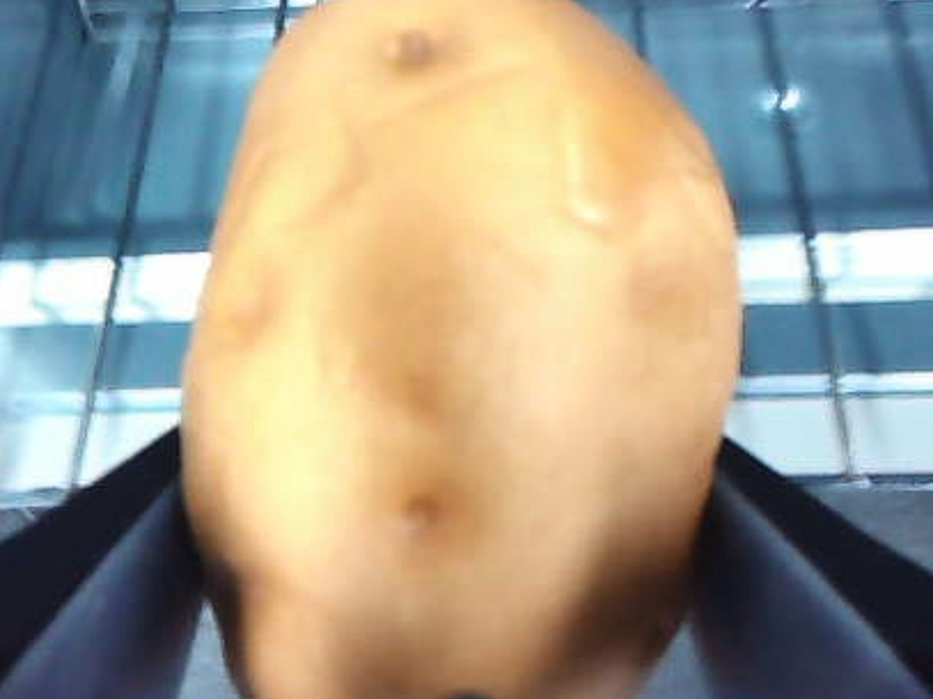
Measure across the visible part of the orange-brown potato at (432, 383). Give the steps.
Real span ≈ 5.1 cm
Edge pixels: (193, 328), (717, 450)
Apparent span = √((717 - 193)² + (450 - 328)²) = 538 px
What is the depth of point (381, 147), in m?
0.09
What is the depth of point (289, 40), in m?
0.10
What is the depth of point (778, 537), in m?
0.10
